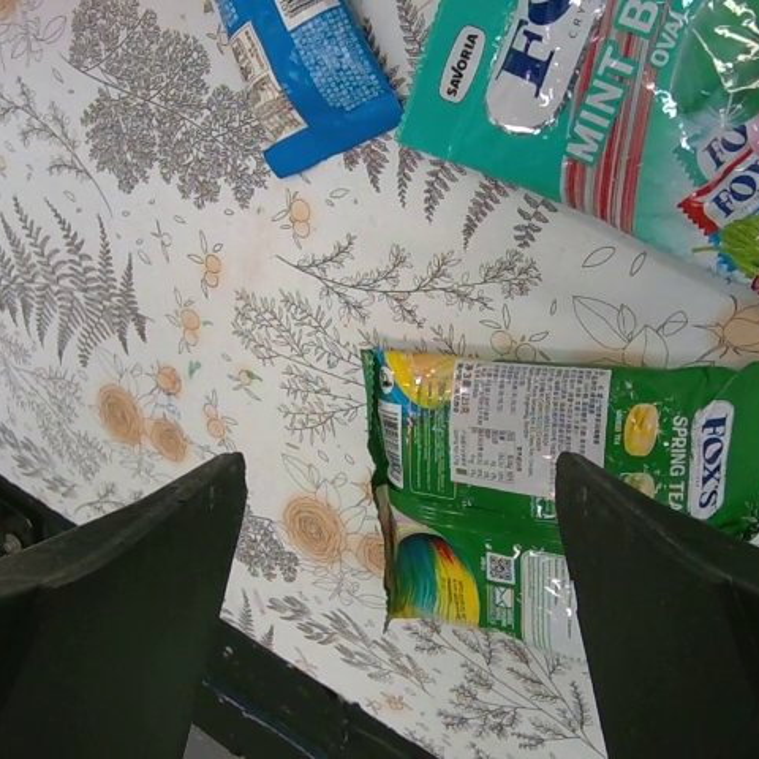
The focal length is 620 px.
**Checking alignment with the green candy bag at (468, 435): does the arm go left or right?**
right

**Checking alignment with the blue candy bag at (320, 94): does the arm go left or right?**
left

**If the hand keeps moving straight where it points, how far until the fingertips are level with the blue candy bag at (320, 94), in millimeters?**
roughly 151mm

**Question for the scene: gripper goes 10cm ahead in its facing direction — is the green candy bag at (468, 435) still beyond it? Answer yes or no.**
no

